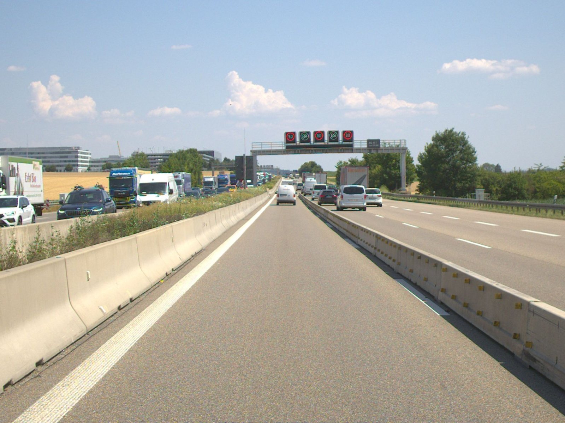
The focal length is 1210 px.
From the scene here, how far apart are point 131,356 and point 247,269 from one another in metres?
12.0

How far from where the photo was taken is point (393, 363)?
34.7ft

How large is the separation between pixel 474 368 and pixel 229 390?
7.74 feet

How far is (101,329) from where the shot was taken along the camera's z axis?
12975 millimetres

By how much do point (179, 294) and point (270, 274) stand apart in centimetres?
441

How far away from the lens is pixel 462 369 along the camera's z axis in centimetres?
1025

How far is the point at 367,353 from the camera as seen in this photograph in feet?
37.3

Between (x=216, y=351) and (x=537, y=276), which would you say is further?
(x=537, y=276)

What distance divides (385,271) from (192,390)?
13799 millimetres

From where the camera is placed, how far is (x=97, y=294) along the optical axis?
13.6m

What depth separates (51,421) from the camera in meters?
7.90

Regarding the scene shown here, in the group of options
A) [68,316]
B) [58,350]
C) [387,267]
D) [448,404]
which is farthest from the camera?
[387,267]

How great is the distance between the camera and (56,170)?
70.5 m

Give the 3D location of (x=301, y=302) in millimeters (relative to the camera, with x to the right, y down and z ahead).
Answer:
(260, 1223, 16238)

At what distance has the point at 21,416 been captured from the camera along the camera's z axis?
8.04 metres

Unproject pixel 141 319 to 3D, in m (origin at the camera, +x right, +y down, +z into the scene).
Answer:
(-1.62, 1.24, 13.94)

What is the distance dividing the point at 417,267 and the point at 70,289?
384 inches

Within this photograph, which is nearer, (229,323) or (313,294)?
(229,323)

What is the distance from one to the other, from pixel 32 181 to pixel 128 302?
5016 centimetres

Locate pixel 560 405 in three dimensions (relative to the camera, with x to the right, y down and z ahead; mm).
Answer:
(1976, 1369, 8572)

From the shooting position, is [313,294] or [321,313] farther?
[313,294]

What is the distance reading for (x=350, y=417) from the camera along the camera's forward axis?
8.09 meters

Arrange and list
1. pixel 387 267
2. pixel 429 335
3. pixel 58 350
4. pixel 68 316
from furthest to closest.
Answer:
pixel 387 267 > pixel 429 335 > pixel 68 316 > pixel 58 350
